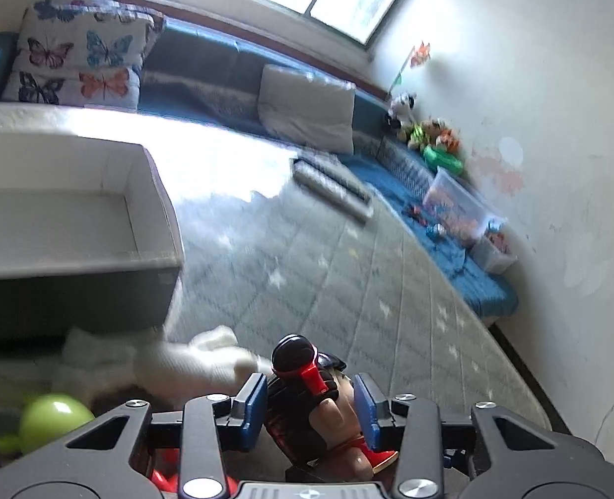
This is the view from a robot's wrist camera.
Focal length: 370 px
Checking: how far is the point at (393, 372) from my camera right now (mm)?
358 millimetres
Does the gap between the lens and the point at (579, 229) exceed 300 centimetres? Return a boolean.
false
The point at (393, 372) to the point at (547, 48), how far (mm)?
2362 millimetres
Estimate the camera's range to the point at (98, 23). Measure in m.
1.143 metres
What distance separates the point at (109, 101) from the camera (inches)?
49.8 inches
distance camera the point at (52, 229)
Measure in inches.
11.1 inches
